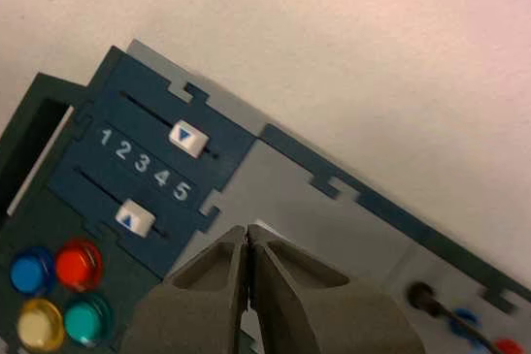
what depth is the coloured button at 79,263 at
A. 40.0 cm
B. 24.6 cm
B. 24.6 cm
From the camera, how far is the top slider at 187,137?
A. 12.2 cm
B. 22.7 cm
B. 22.7 cm
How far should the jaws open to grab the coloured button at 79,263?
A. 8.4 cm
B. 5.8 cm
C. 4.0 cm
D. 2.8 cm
D. 2.8 cm
